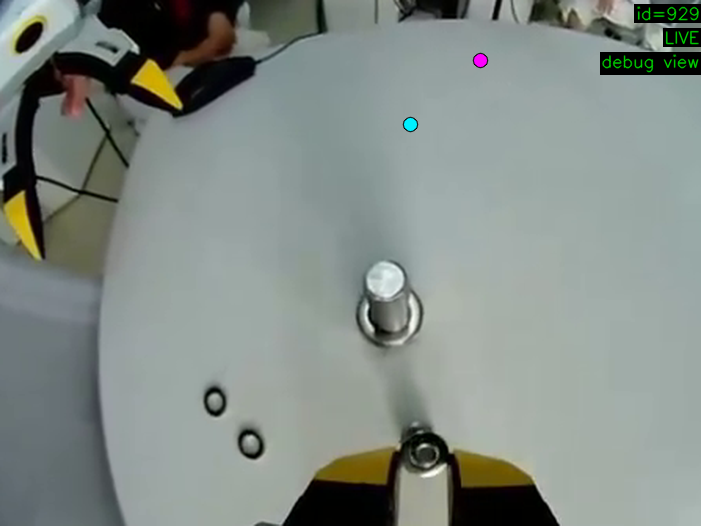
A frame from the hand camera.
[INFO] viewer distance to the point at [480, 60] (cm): 29.9
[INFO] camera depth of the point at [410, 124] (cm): 26.1
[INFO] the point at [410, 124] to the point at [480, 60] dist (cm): 14.5
